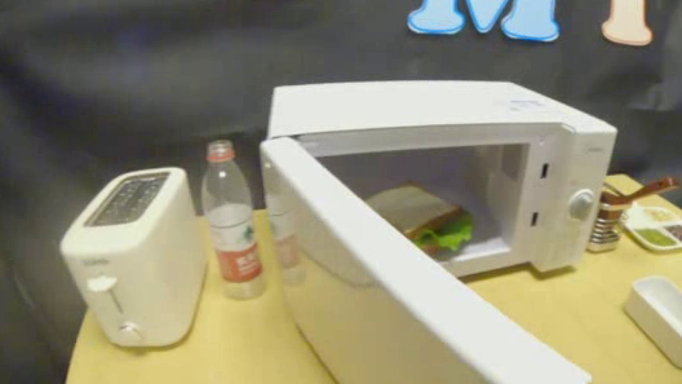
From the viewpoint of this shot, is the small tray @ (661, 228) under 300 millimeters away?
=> Nope
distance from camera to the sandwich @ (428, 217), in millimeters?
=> Approximately 591 millimeters
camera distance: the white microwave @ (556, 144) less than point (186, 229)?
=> Yep
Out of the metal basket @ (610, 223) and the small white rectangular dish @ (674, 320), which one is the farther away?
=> The metal basket
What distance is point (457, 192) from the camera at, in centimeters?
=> Approximately 67.4 centimeters
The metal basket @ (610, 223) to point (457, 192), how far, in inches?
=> Approximately 10.9 inches
